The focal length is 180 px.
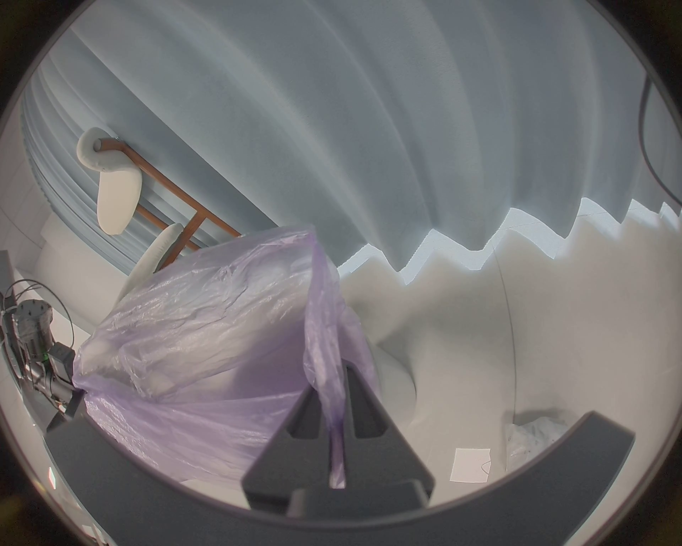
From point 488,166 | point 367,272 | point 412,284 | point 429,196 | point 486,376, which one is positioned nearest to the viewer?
point 488,166

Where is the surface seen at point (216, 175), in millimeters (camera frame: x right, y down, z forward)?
(-317, -252, 377)

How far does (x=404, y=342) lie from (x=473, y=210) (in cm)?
27.5

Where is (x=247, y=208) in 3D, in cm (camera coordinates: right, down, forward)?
(-25.5, -17.9, 45.5)

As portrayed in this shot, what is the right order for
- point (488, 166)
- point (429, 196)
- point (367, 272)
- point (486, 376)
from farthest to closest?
point (367, 272), point (429, 196), point (486, 376), point (488, 166)

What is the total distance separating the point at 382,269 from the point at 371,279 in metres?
0.040

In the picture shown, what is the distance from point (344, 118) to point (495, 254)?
1.266 feet

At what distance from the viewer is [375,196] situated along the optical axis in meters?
0.280

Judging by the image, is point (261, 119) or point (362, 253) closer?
point (261, 119)

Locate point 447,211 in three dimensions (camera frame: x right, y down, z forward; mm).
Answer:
(205, -120, 311)

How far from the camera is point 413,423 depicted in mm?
254

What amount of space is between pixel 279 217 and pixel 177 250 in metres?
0.288

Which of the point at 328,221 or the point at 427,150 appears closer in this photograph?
the point at 427,150

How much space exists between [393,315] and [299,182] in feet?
1.149

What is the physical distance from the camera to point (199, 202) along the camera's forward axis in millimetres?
371

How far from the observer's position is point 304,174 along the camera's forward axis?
0.351m

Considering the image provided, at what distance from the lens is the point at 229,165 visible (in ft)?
0.934

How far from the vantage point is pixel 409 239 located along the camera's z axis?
0.373 m

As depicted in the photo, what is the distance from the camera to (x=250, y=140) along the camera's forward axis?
0.274 metres

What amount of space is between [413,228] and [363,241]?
172 mm

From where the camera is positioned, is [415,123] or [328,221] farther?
[328,221]

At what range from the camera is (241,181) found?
31.2 centimetres

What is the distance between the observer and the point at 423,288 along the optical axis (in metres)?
0.384
